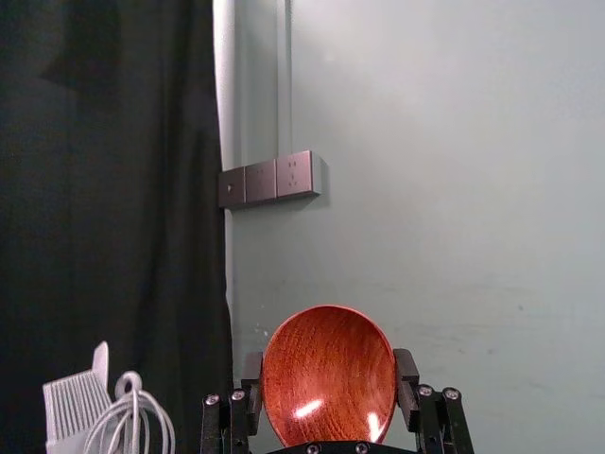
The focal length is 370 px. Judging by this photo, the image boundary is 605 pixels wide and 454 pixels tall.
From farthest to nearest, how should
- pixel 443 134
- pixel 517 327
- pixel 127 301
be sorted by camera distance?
pixel 127 301
pixel 443 134
pixel 517 327

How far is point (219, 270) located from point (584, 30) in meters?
0.792

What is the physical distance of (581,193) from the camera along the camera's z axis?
1.763 feet

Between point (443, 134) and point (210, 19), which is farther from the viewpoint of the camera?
point (210, 19)

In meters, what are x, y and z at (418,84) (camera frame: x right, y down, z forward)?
(0.214, -0.263, 0.681)

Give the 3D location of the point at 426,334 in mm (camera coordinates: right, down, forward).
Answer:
(215, 184, 639)

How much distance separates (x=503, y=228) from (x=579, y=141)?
0.532 feet

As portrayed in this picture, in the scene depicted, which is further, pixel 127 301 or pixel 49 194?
pixel 127 301

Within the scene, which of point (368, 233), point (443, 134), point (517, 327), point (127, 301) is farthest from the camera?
point (127, 301)

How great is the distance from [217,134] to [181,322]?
44.4 centimetres

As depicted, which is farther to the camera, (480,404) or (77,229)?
(77,229)

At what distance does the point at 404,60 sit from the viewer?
0.699m

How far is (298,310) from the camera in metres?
0.782

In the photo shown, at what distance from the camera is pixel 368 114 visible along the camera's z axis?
2.398ft

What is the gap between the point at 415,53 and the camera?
27.05 inches

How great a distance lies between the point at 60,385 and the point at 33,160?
0.623 m

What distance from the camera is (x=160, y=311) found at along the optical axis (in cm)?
80.4

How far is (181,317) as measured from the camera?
2.696 ft

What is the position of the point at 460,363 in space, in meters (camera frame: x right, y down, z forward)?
(0.261, 0.223, 0.607)

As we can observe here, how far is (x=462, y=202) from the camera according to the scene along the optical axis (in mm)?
625

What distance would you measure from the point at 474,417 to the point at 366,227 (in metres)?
0.362

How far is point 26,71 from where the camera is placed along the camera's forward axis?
26.90 inches

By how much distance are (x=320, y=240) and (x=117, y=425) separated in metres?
0.584
